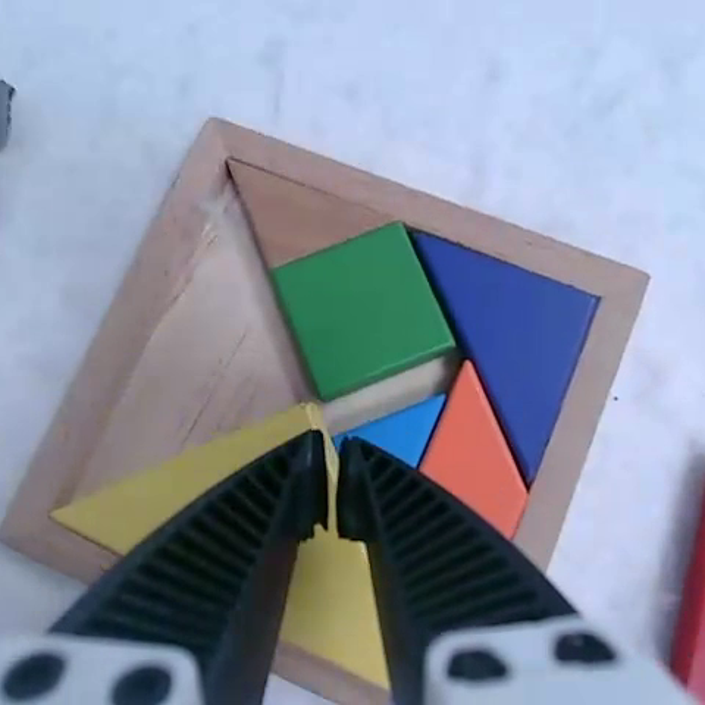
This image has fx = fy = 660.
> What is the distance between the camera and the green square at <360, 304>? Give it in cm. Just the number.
16.1
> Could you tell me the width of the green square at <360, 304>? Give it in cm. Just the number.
3.5
